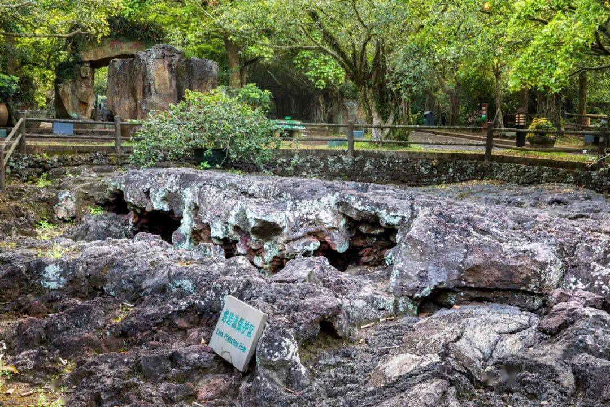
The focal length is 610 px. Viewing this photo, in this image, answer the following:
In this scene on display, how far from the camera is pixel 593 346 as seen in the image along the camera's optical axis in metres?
4.29

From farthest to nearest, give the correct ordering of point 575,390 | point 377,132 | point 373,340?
point 377,132
point 373,340
point 575,390

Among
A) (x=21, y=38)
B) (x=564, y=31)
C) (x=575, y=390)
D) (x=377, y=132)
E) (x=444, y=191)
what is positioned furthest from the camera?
(x=21, y=38)

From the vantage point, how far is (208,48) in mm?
25469

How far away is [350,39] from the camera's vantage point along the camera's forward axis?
18188mm

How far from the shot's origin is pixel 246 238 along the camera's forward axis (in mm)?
8992

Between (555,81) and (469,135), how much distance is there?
15.8 metres

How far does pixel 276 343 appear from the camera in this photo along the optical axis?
14.6 ft

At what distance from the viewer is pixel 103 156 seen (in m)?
16.2

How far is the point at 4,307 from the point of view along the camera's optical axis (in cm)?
587

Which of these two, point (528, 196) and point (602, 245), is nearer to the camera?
point (602, 245)

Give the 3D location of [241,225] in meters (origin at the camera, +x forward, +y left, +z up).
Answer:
(8.88, 0.92, -0.32)

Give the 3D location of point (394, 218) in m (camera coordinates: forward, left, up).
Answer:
(7.55, -1.11, -0.18)

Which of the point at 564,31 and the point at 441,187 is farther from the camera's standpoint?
the point at 441,187

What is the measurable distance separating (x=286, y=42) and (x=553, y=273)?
16.4 m

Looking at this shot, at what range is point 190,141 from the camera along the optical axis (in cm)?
1384

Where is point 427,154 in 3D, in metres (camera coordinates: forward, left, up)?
(16.53, -3.32, 1.32)

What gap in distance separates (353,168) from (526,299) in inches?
446

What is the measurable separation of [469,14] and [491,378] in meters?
12.3

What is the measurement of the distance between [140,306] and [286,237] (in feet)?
10.3

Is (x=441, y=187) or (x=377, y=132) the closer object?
(x=441, y=187)

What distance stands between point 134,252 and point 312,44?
14947 mm

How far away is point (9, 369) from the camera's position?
460cm
